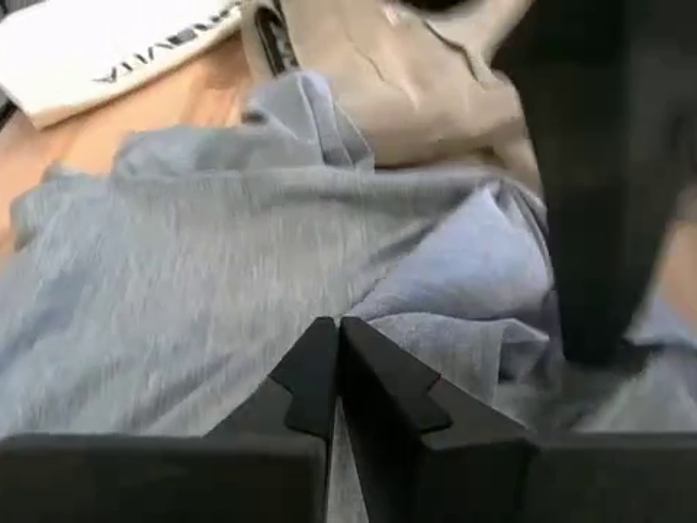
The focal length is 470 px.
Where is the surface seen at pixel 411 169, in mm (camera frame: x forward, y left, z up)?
(279, -36, 54)

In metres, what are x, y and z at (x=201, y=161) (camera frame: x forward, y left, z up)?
(0.268, 0.086, 0.058)

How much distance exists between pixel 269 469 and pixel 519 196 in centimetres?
21.0

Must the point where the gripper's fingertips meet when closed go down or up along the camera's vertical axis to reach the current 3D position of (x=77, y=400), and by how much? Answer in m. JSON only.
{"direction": "down", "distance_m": 0.039}

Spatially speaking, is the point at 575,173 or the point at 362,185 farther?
the point at 362,185

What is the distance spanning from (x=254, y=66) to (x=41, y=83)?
0.596 ft

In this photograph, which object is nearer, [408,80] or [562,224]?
[562,224]

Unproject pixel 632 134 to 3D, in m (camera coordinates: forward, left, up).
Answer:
(0.090, -0.051, 0.023)

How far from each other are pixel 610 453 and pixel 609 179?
0.225 feet

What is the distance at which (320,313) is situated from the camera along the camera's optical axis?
0.683 ft

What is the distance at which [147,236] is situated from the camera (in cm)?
24.4

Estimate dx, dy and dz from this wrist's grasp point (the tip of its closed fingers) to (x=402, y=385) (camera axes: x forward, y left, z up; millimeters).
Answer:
(-37, -8, 0)

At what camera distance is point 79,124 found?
0.358 meters

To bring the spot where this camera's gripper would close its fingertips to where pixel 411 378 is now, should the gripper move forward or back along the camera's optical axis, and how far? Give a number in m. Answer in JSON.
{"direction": "back", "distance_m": 0.034}

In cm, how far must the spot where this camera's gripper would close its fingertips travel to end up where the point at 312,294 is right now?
10.7

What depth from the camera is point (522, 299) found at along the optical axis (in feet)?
0.628

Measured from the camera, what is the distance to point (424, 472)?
56mm

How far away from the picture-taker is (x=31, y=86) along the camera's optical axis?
36.5 cm

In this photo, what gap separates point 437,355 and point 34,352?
0.558ft

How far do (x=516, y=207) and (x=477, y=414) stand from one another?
170 mm

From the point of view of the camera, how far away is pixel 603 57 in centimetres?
9.1

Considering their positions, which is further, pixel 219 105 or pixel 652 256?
pixel 219 105

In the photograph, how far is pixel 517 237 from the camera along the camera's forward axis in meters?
0.206

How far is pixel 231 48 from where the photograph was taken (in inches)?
15.96

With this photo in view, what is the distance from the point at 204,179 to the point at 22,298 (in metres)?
0.107

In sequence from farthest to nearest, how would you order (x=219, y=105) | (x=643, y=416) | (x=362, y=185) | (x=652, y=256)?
(x=219, y=105) > (x=362, y=185) > (x=643, y=416) > (x=652, y=256)

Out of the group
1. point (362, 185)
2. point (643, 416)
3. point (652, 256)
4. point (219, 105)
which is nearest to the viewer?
point (652, 256)
